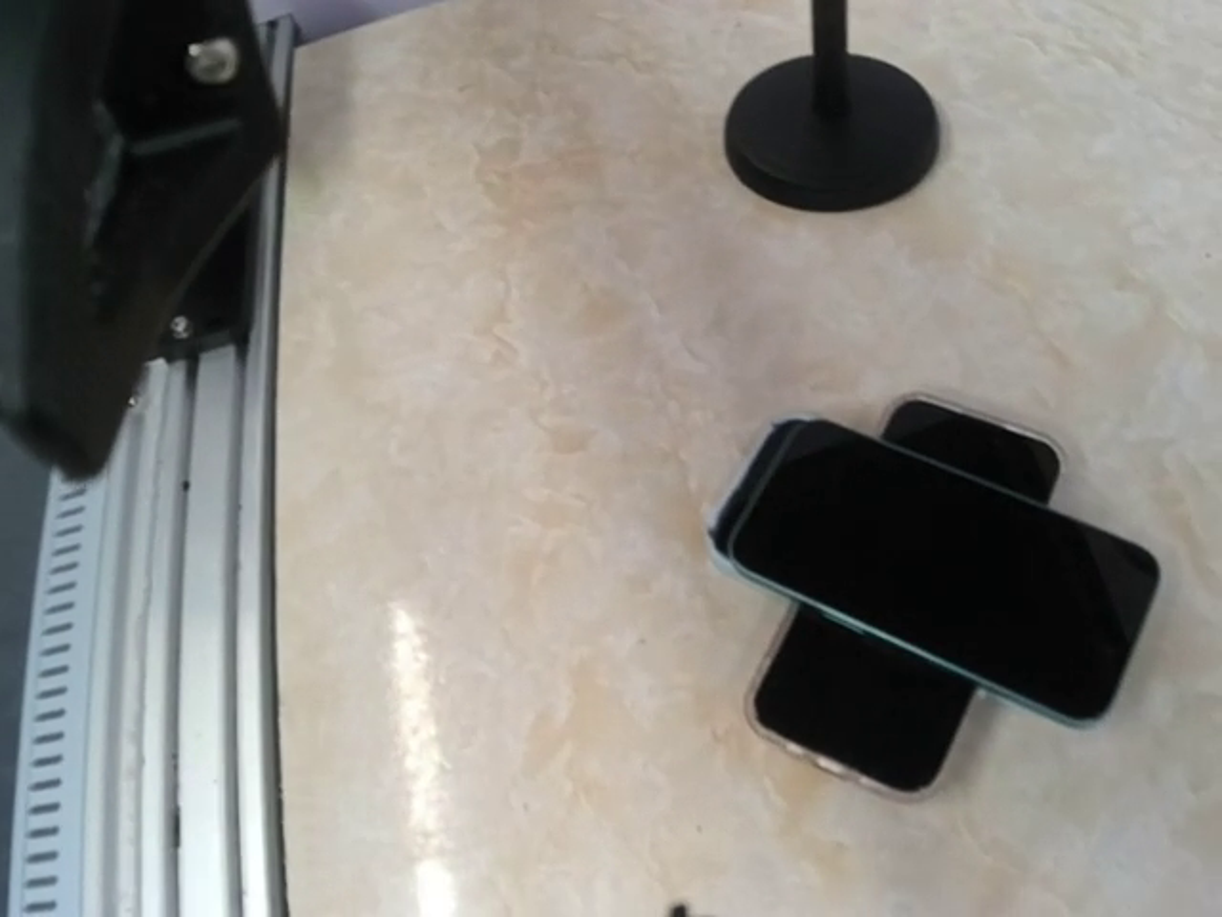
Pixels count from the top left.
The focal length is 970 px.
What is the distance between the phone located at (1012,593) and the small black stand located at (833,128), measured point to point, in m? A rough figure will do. about 0.26m
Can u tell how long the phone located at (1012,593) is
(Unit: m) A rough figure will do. about 0.15m
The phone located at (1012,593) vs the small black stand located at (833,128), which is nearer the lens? the phone
